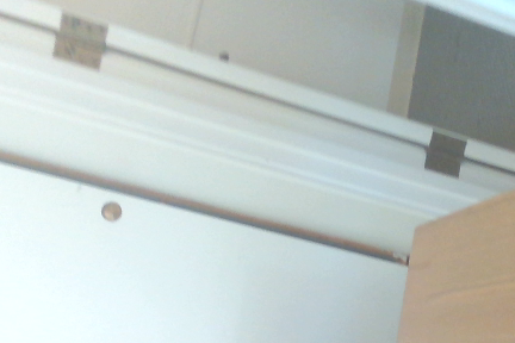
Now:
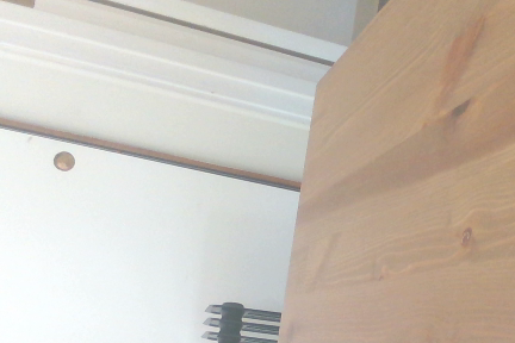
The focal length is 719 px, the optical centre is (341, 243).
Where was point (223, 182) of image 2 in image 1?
[266, 238]
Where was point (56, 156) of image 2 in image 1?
[104, 206]
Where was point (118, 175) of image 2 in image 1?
[164, 228]
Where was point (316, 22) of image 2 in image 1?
[359, 75]
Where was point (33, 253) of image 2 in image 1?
[79, 303]
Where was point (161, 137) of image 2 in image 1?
[208, 191]
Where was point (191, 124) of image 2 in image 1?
[237, 179]
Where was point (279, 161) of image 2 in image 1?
[321, 218]
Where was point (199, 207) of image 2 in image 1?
[241, 262]
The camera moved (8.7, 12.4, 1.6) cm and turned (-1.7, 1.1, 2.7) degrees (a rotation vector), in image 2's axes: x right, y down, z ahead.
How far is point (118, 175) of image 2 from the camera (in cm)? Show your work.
Match in image 1: (164, 228)
Lens distortion: small
Without the rotation = (164, 228) rotated by (1.7, -1.1, -2.7) degrees = (148, 215)
Parallax in y = 215 - 175 = 40 px
Pixels from centre = 215 - 243 = -28 px
Depth = (focal length * move down - pixels from centre * move ahead) / parallax = (719 * 12.4 - (-28) * 1.6) / 40 = (8915.6 - (-44.8)) / 40 = 8960.4 / 40 = 224.0 cm
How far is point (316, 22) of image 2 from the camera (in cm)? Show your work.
Match in image 1: (359, 75)
Lens distortion: small
Without the rotation = (359, 75) rotated by (1.7, -1.1, -2.7) degrees = (337, 52)
Parallax in y = 52 - 22 = 30 px
Pixels from centre = 52 - 243 = -191 px
Depth = (focal length * move down - pixels from centre * move ahead) / parallax = (719 * 12.4 - (-191) * 1.6) / 30 = (8915.6 - (-305.6)) / 30 = 9221.2 / 30 = 307.4 cm
